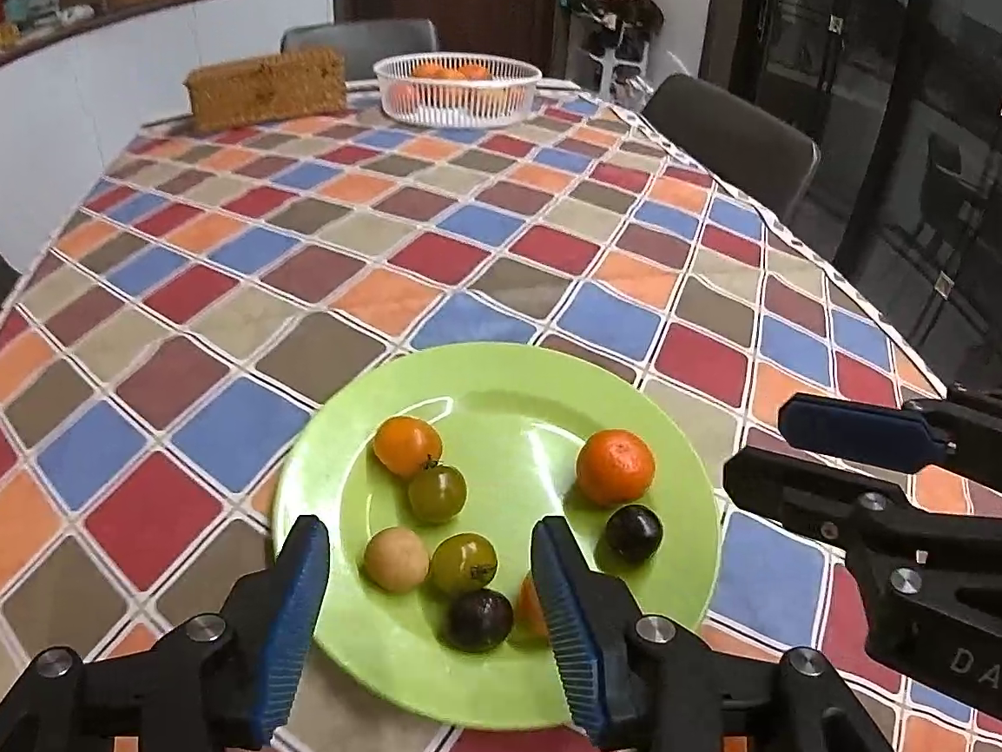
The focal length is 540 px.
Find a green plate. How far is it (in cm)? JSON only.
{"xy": [515, 412], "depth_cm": 30.4}
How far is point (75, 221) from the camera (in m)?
0.530
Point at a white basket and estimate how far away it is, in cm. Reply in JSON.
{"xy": [496, 102], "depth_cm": 70.7}
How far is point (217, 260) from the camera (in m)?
0.439
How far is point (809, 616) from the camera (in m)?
0.211
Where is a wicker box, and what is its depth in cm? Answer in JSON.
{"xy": [279, 87], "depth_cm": 70.6}
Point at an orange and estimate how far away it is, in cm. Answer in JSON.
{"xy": [616, 459], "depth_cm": 24.4}
